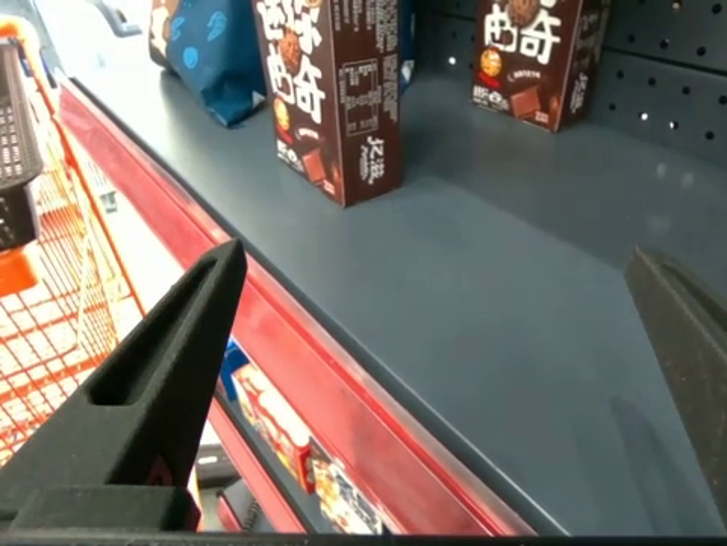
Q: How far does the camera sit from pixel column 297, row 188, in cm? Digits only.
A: 34.8
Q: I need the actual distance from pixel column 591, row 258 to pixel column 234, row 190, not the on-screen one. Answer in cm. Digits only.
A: 23.7
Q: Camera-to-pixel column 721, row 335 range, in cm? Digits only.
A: 8.5
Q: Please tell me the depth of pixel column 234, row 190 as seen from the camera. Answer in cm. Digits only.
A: 35.1
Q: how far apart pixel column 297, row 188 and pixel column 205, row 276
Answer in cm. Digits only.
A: 24.6
